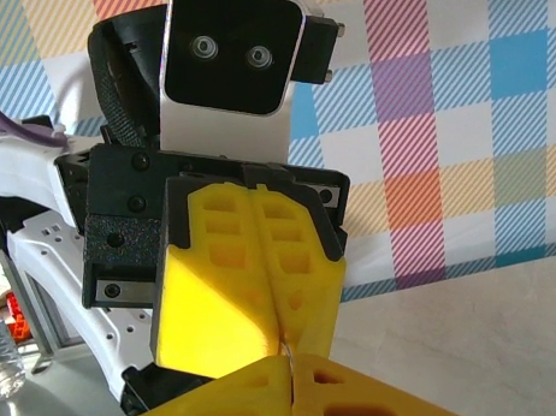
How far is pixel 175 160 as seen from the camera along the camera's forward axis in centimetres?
16.8

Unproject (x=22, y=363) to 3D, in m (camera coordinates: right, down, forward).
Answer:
(-0.370, 0.225, 0.685)

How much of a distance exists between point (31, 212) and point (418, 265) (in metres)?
0.576

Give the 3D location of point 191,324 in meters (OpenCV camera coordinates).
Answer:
(-0.021, 0.028, 0.116)

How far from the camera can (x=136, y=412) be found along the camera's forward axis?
39.3cm

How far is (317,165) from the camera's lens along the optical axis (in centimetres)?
70.4

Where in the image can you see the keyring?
(288, 345)

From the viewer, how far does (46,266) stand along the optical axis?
0.442 meters

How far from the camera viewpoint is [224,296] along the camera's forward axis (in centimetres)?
11.0

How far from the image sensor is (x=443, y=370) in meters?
0.551

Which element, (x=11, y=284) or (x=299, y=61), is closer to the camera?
(x=299, y=61)

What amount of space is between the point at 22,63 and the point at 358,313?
57.6 cm

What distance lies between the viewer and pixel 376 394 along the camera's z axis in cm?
7.3

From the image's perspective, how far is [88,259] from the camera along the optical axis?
17.1cm

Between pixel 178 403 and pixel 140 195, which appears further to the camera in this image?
pixel 140 195

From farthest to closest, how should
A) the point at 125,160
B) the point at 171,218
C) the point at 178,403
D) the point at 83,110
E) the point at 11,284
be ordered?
the point at 11,284
the point at 83,110
the point at 125,160
the point at 171,218
the point at 178,403

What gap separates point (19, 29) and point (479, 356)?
0.709 meters

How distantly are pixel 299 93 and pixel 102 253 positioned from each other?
53.3cm
